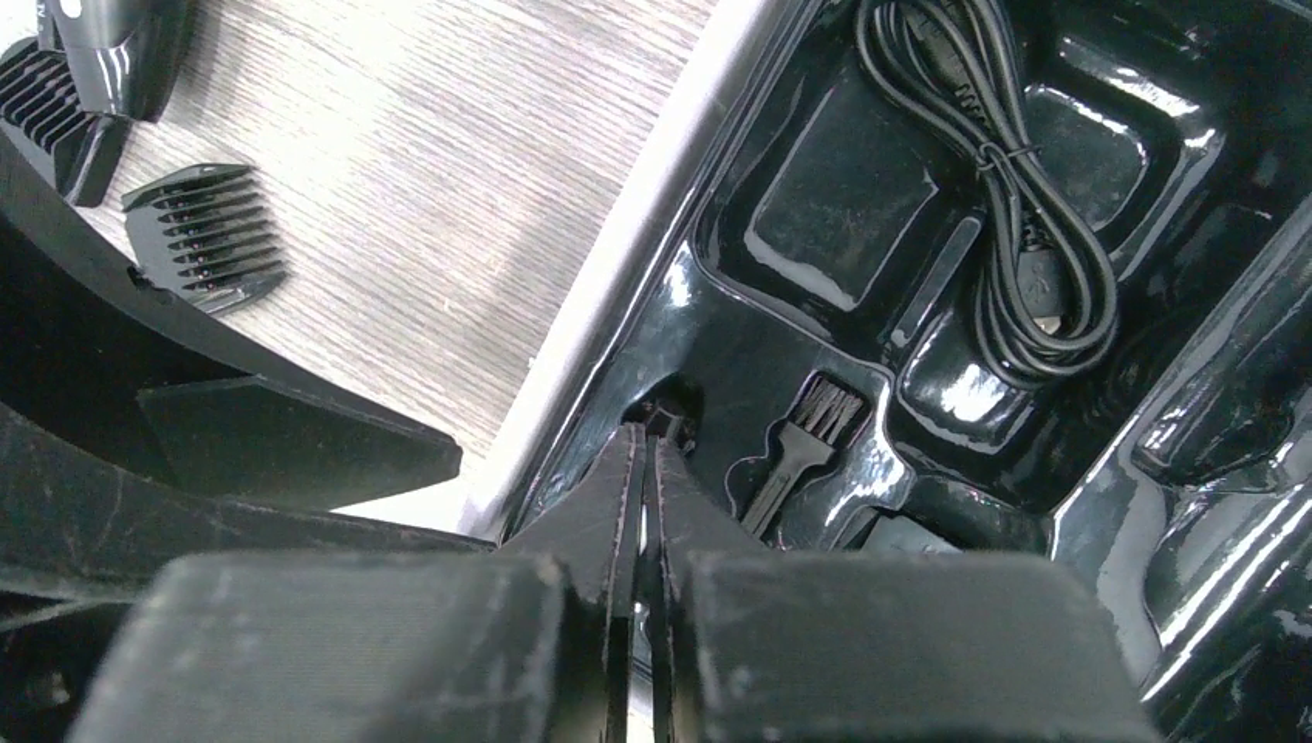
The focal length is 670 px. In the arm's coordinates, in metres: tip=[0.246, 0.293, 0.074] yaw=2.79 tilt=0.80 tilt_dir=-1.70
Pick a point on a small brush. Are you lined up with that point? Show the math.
Small brush: pixel (826, 414)
Where the gripper would land if lowered vertically: (693, 406)
Error right in the picture ≈ 0.040 m
Error up in the picture ≈ 0.008 m
Picture right, in the arm's axes = (cos(yaw), sin(yaw)) = (cos(2.79), sin(2.79)) = (-0.939, 0.344)
Picture up, in the arm's axes = (-sin(yaw), cos(yaw)) = (-0.344, -0.939)
Move = error right × picture right + error up × picture up = 0.040 × (-0.939, 0.344) + 0.008 × (-0.344, -0.939) = (-0.040, 0.006) m
New position = tip + move = (0.246, 0.293) + (-0.040, 0.006) = (0.206, 0.299) m
Distance to move = √((-0.040)² + 0.006²) = 0.040 m
Lined up (within 0.02 m)? 0.040 ≥ 0.02, so no
